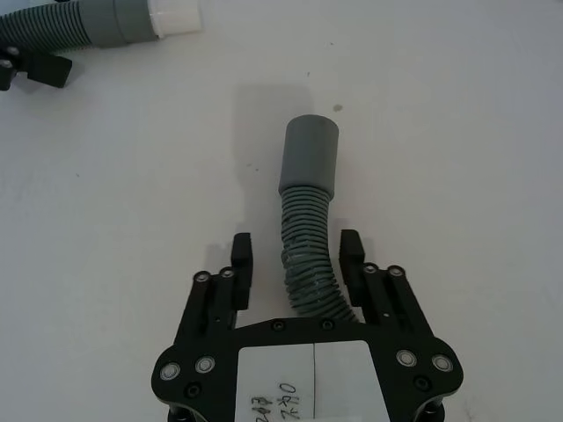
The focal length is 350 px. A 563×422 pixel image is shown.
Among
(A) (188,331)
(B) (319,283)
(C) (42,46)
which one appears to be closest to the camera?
(A) (188,331)

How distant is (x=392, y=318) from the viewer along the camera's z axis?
128 mm

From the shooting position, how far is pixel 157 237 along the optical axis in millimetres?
177

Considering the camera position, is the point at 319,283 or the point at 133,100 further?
the point at 133,100

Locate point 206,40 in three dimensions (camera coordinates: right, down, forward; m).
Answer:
(-0.042, -0.098, 0.197)

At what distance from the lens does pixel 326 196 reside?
0.516ft

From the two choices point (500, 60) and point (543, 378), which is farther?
point (500, 60)

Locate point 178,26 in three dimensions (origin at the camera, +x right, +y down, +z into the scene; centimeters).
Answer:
(-5.7, -10.4, 19.3)

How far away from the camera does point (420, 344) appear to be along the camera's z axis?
0.353 ft

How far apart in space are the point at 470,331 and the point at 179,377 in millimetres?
127

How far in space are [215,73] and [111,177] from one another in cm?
8.1

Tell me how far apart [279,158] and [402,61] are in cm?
8.6

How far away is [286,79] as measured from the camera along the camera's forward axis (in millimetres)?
187

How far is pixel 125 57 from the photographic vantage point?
0.200m

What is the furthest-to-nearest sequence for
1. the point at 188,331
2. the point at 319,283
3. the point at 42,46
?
the point at 42,46
the point at 319,283
the point at 188,331

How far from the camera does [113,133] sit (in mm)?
191

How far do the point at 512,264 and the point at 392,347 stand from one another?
3.69 inches

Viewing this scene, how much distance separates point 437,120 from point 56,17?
0.208 metres

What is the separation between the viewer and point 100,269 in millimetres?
176

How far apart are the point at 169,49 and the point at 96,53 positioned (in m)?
0.044

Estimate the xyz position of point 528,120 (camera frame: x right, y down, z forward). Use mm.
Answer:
(127, -46, 176)

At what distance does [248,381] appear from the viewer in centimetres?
9.6

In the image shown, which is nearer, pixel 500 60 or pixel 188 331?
pixel 188 331
